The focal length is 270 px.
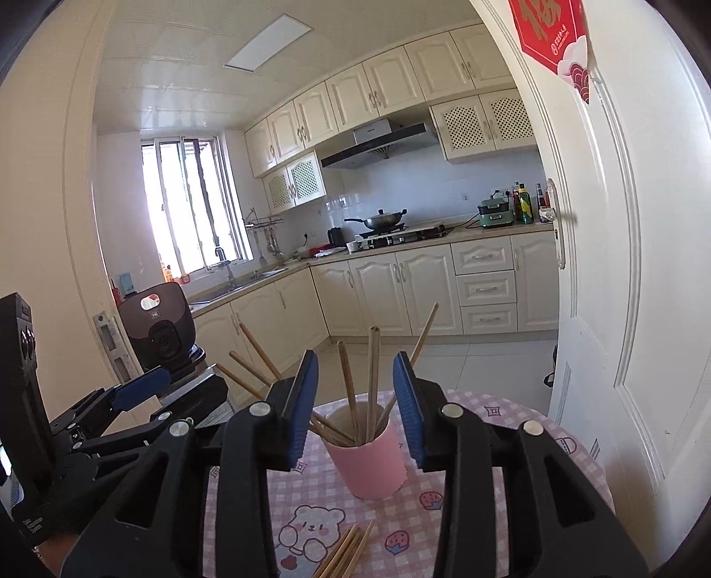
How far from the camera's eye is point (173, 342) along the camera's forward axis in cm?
76.2

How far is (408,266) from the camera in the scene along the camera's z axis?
188.6 centimetres

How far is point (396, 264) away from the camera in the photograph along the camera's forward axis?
192.7 centimetres

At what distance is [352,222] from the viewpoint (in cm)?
256.8

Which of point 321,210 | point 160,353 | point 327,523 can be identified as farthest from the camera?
point 321,210

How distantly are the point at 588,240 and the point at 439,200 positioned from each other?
181.3cm

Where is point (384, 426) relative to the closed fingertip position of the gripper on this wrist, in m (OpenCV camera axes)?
(0.030, 0.109, 0.136)

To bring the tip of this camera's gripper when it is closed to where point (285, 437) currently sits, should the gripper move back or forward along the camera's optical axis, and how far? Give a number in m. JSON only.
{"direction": "back", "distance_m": 0.057}

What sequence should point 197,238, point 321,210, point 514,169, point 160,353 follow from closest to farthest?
1. point 160,353
2. point 514,169
3. point 197,238
4. point 321,210

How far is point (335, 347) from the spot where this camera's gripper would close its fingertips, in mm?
2300

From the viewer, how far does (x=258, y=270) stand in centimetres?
250.8

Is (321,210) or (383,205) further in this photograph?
(321,210)

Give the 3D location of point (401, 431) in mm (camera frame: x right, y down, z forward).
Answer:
(70, 215, 373)

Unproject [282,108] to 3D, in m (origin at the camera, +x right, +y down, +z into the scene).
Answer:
(-0.671, -1.688, 2.099)

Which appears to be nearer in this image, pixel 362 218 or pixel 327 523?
pixel 327 523

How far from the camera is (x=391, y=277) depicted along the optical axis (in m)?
1.984

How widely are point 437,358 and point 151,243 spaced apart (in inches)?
88.91

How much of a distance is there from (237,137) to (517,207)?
267.9 cm

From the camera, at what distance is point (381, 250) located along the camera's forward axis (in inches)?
76.82

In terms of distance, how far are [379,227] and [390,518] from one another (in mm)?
2065

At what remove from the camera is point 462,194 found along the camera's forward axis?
6.549 ft

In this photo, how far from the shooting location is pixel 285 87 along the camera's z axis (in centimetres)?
181.2

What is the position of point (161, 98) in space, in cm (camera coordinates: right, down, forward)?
(-138.6, -137.4, 123.2)

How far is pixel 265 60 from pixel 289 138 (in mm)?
873

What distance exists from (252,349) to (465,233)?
5.358ft

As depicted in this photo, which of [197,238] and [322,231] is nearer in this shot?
[197,238]

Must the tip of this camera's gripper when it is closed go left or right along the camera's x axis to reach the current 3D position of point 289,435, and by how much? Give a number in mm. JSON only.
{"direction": "left", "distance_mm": 21}
